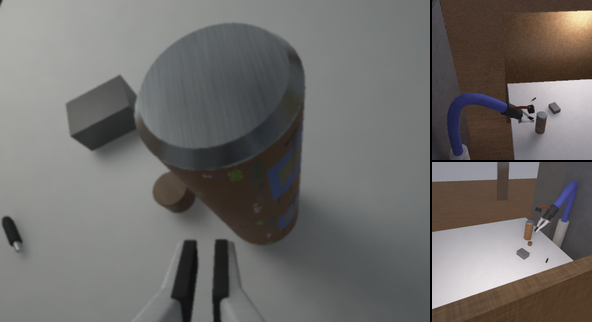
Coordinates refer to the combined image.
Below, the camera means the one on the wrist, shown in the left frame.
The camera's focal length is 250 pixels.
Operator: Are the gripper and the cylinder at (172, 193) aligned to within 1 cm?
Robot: No
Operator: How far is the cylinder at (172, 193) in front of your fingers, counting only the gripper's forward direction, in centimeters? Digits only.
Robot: 7.6
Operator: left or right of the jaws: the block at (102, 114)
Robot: left
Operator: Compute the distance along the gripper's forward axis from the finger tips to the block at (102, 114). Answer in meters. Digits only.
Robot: 0.142
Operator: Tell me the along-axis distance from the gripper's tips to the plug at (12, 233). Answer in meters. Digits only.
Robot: 0.099
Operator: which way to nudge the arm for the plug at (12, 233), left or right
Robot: left
